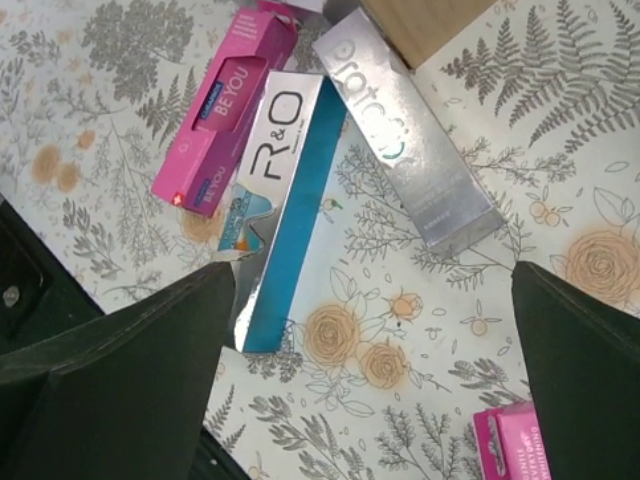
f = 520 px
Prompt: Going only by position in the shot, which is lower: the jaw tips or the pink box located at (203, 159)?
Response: the jaw tips

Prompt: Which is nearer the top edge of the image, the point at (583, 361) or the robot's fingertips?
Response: the robot's fingertips

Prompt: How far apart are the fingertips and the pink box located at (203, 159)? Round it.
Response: 26 centimeters

